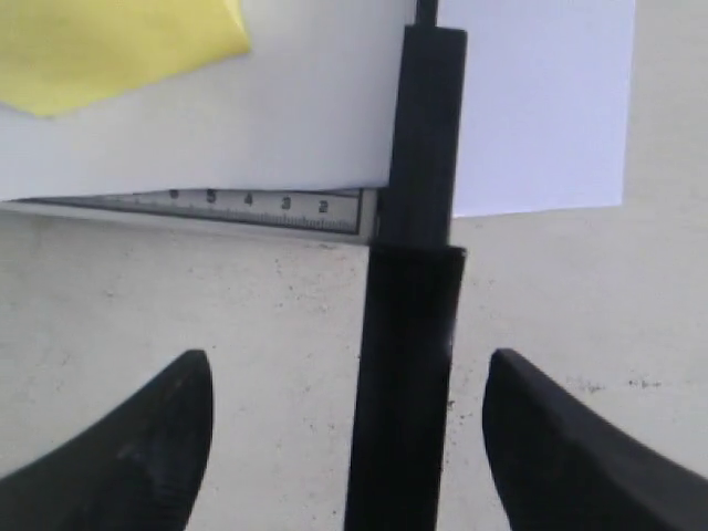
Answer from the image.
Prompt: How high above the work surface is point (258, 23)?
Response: Its height is 0.039 m.

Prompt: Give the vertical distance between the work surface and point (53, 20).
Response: It's 0.077 m up.

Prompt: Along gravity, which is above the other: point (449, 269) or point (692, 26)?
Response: Point (449, 269) is higher.

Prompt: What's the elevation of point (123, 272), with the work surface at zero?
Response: It's 0.000 m up.

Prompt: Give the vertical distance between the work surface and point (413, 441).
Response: Its height is 0.070 m.

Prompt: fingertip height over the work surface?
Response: I'd estimate 0.058 m.

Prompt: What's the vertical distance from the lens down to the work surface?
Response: It's 0.179 m up.

